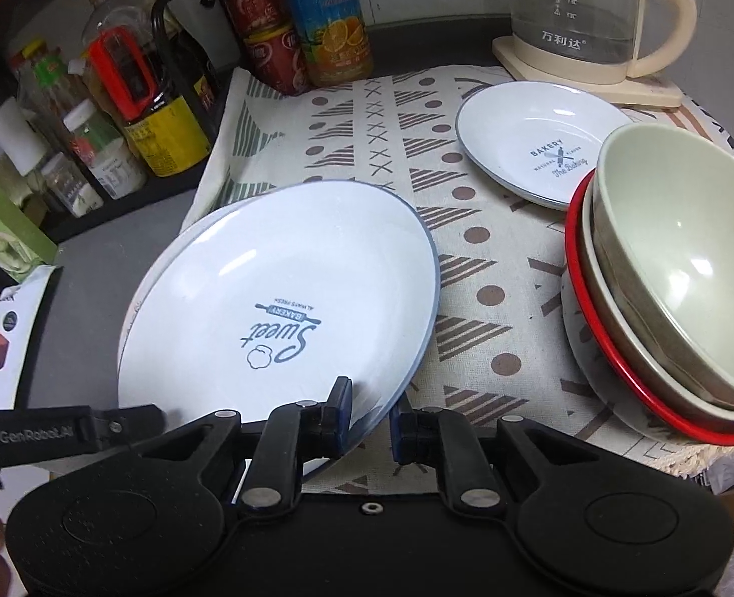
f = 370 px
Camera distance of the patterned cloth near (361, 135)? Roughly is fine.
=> 0.33 metres
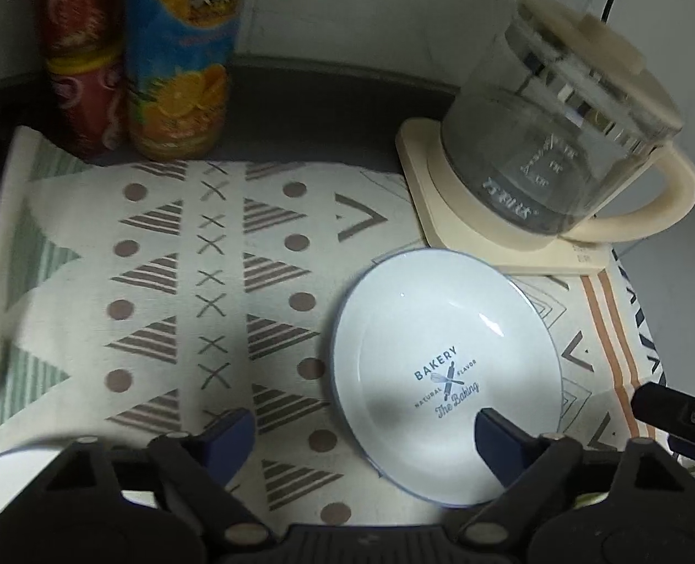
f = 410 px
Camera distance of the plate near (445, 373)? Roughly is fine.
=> 0.27 metres
